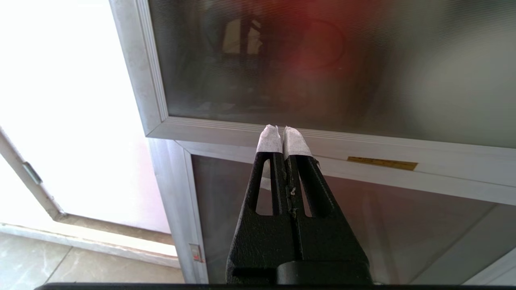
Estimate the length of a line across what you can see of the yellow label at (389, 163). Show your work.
Physical size ≈ 10.0 cm
Edges: (347, 160), (416, 166)
Apparent size = √((416 − 347)² + (166 − 160)²) = 69 px
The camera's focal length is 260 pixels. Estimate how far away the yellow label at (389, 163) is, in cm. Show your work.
Depth = focal length × physical size ÷ apparent size = 260 × 10.0 ÷ 69 = 37.7 cm
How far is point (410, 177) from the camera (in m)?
0.395
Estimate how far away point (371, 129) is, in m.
0.370
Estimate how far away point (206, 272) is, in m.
0.721
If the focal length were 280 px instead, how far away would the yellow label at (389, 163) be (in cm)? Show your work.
Depth = focal length × physical size ÷ apparent size = 280 × 10.0 ÷ 69 = 40.6 cm
